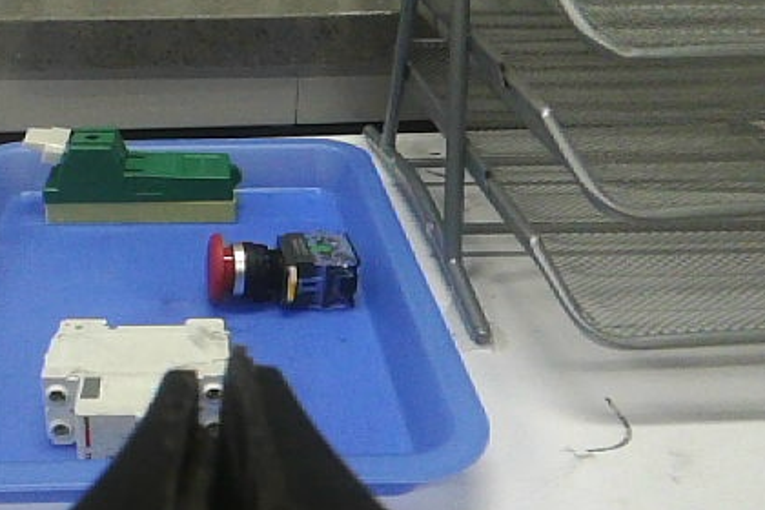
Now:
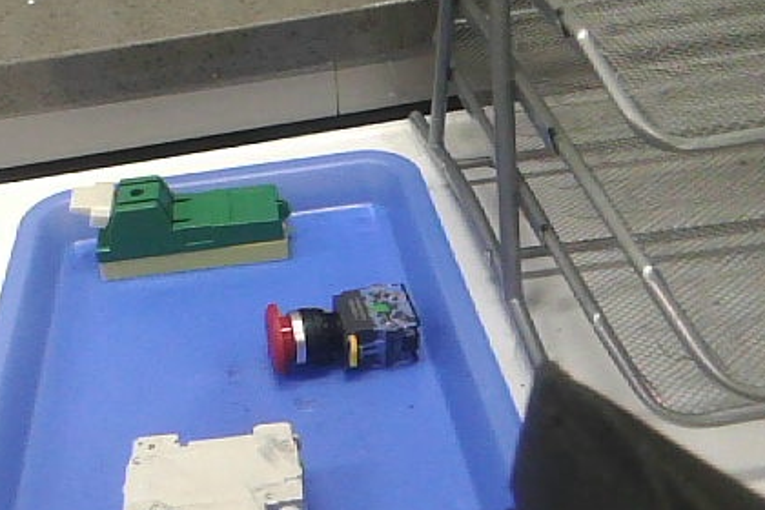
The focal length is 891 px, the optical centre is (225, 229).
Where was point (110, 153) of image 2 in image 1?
hidden
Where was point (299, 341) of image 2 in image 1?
[239, 271]
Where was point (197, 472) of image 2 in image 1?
[125, 347]
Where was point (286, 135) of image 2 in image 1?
[245, 136]
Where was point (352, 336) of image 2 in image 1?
[292, 267]
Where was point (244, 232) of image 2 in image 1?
[195, 188]
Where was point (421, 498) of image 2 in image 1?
[348, 409]
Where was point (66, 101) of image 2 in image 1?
[32, 69]
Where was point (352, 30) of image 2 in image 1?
[317, 35]
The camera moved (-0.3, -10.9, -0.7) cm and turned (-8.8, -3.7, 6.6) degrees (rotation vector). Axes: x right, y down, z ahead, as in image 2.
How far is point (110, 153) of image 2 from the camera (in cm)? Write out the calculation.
In image 1: hidden, so can't triangulate
Estimated depth: about 67.6 cm
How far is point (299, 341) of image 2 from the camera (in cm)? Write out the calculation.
In image 1: (239, 271)
Lens distortion: small
With the camera's turn undone = (239, 271) rotated by (8.8, 3.7, -6.6) degrees = (294, 129)
Shift in y = 129 - 341 = -212 px
Pixels from centre = 129 - 229 = -100 px
Depth = (focal length * move down - pixels from centre * move ahead) / shift = (891 * (-10.9) - (-100) * (-0.7)) / (-212) = (-9711.9 - 70) / (-212) = -9781.9 / (-212) = 46.1 cm
